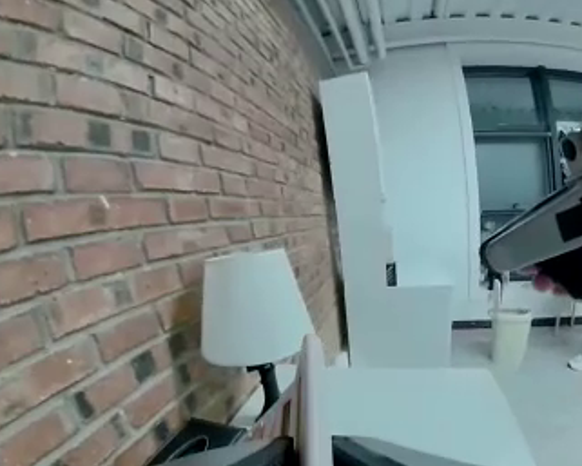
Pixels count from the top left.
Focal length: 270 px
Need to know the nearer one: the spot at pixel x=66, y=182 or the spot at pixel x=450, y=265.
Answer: spot at pixel x=66, y=182
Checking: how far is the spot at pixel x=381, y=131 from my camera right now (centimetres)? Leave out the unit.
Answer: 246
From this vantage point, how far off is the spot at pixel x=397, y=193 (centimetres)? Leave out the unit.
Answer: 244
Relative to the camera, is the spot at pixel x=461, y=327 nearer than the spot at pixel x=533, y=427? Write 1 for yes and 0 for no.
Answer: 0
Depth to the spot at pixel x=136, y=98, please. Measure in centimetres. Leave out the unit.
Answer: 44
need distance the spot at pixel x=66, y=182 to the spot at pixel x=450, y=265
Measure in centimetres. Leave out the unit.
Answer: 270
